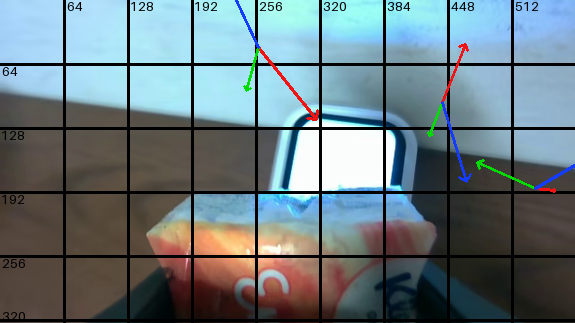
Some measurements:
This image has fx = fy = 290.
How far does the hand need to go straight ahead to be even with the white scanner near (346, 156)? Approx. 0.10 m
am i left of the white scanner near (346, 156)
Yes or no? Yes
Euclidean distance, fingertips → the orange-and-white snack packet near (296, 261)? Approx. 0.03 m
